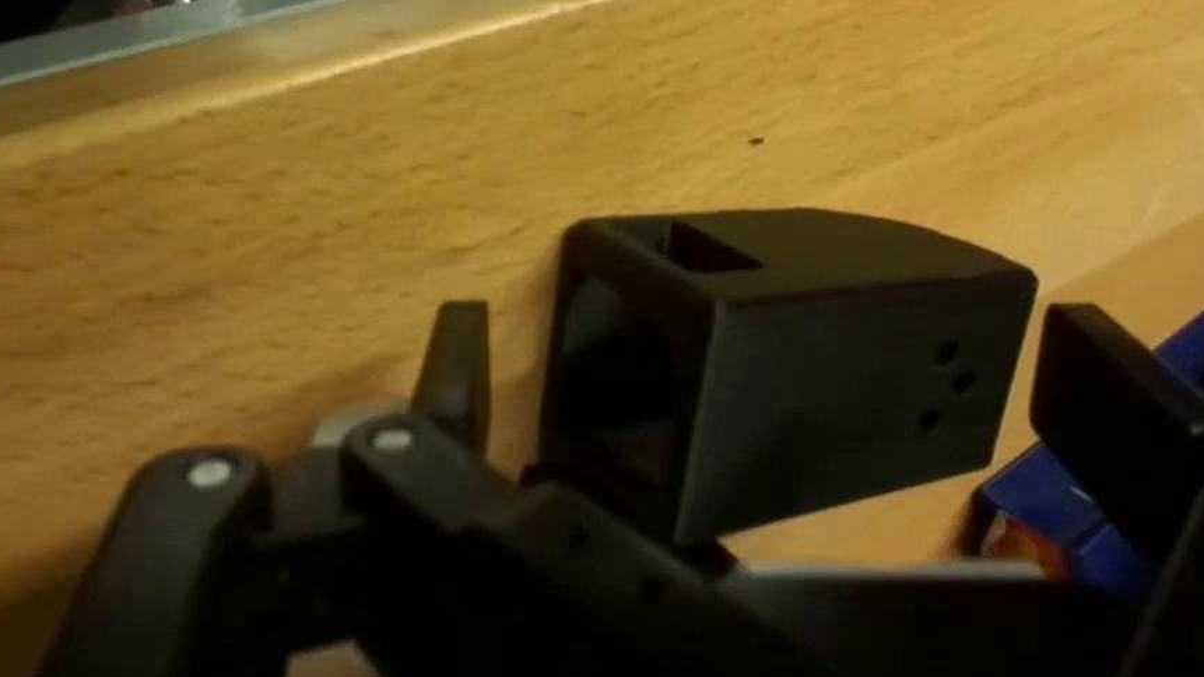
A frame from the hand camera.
the black block at (789,341) aperture needed (millimeters) ... 60
the black block at (789,341) estimated length (millimeters) ... 87
the black block at (789,341) observed depth (millimeters) ... 168
